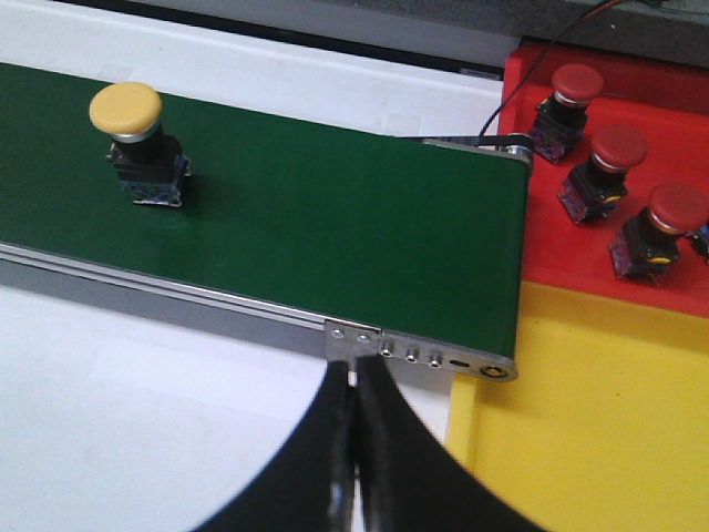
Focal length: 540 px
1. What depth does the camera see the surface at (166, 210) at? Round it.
approx. 36 centimeters
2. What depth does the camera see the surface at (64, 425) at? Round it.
approx. 35 centimeters
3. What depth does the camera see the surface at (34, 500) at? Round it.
approx. 33 centimeters
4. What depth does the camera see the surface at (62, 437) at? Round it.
approx. 35 centimeters
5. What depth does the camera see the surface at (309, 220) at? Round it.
approx. 35 centimeters
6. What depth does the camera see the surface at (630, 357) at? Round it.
approx. 38 centimeters
